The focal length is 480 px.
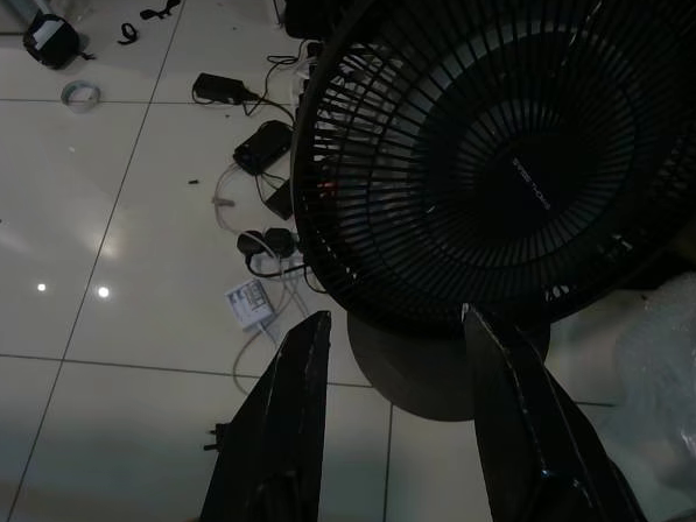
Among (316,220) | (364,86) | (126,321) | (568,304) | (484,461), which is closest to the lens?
(484,461)

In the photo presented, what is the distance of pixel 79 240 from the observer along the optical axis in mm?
894

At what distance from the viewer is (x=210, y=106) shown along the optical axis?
0.968 meters

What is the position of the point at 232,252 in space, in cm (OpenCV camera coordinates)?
(-20.2, -1.5, 84.7)

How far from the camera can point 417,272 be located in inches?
15.54

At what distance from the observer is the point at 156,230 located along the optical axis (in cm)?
88.2

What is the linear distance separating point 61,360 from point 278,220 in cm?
44.7

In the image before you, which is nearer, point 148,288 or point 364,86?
point 364,86

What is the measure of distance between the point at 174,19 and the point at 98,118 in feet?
0.971

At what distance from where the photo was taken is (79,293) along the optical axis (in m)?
0.863

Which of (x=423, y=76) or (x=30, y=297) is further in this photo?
(x=30, y=297)

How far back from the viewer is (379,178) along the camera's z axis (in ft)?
1.072

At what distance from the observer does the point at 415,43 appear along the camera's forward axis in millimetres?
268

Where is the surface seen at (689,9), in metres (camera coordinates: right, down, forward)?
(0.211, -0.155, 0.289)

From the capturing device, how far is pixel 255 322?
0.797 metres

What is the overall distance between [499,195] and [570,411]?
0.287 m

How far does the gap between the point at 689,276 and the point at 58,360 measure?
0.971 metres

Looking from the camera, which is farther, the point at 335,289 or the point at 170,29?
the point at 170,29

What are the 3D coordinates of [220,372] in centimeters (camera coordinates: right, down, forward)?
(-20.7, 18.3, 78.3)

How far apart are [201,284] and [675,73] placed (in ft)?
2.383

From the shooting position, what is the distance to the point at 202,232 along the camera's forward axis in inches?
34.16

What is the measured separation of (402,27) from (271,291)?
60.1 cm

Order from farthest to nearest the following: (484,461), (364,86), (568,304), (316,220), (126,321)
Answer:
(126,321)
(568,304)
(316,220)
(364,86)
(484,461)
